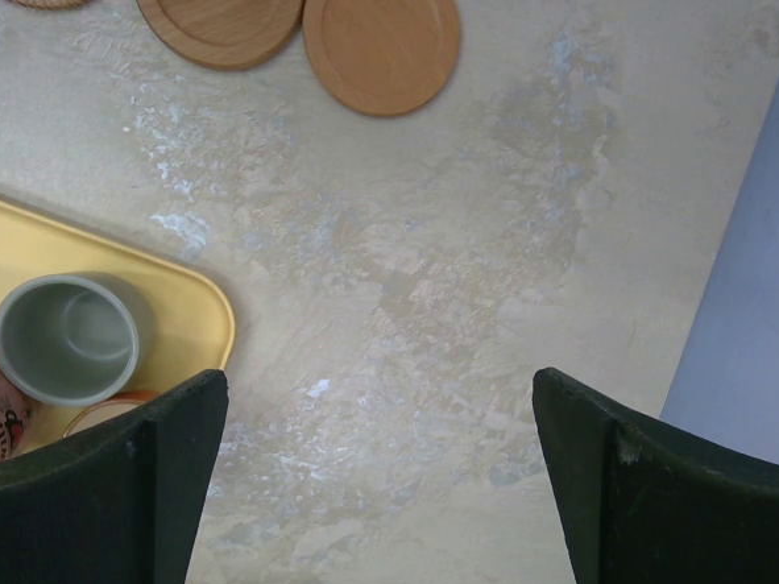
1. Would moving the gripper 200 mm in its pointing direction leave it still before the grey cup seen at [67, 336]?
No
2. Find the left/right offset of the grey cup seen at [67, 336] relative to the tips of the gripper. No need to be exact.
Left by 177 mm
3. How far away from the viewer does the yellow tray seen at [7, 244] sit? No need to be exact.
Approximately 284 mm
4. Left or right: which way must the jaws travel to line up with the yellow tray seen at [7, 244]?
Left
